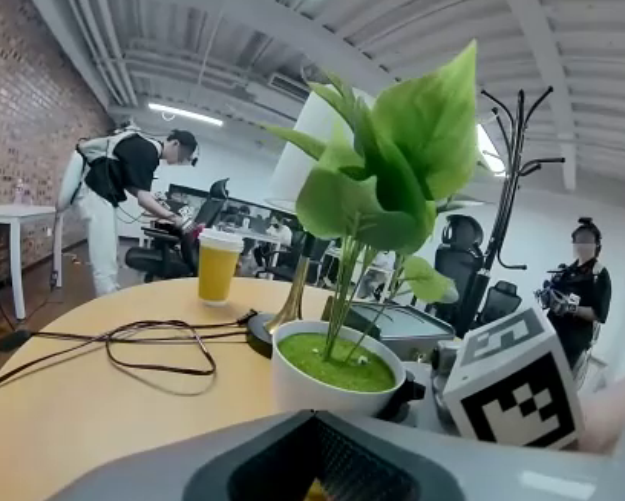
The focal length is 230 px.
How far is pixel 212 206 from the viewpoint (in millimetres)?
1845

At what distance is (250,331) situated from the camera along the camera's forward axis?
12.73 inches

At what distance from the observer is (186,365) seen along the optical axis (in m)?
0.238

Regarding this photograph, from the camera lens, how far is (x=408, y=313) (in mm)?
497

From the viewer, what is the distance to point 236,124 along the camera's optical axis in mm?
4669

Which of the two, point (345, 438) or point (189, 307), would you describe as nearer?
point (345, 438)

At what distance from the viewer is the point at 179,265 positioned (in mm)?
1632

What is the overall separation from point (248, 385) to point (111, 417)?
151mm

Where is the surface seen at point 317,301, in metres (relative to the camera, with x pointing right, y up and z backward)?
(0.017, -0.154, -0.698)

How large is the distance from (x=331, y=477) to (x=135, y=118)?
5.389 m

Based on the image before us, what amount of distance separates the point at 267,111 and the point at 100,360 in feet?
13.132

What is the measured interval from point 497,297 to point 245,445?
154.69 inches

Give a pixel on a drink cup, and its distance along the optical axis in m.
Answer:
[216, 268], 0.417 m

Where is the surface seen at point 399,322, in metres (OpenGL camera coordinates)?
(0.166, -0.133, -0.410)

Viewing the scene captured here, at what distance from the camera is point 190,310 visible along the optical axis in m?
0.392

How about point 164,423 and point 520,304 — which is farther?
point 520,304

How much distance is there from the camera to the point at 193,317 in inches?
14.28

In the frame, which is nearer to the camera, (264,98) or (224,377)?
(224,377)
